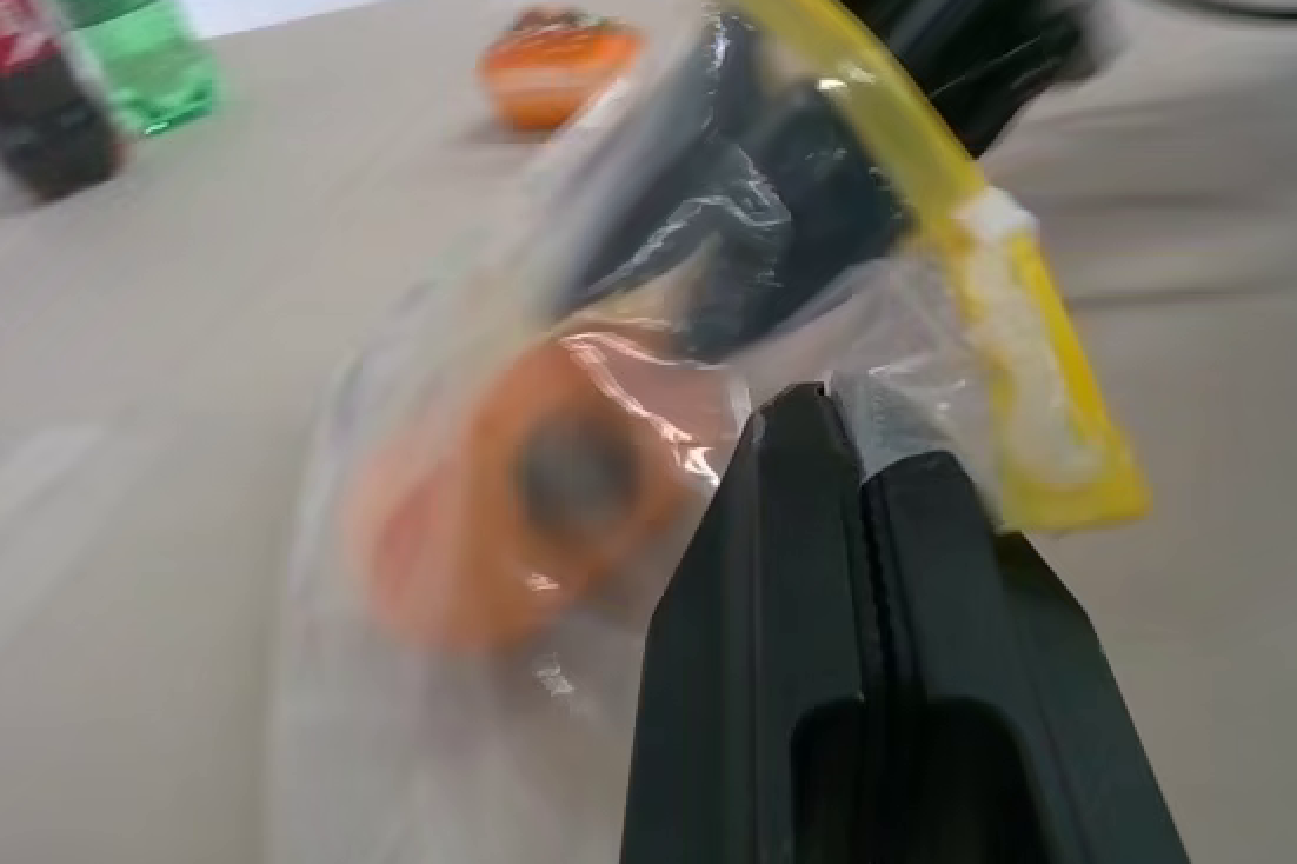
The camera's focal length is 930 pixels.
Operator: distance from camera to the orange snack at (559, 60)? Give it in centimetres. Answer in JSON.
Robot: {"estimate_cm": 38.2}
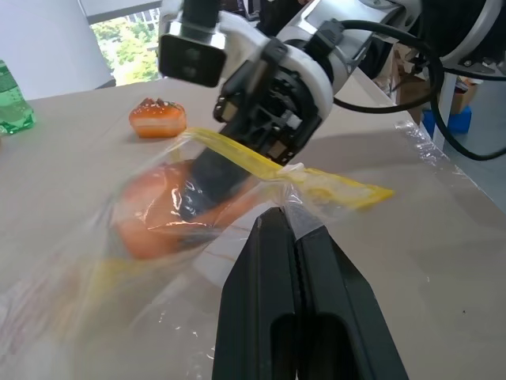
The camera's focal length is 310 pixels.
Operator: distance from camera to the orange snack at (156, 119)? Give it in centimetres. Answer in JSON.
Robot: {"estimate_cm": 38.7}
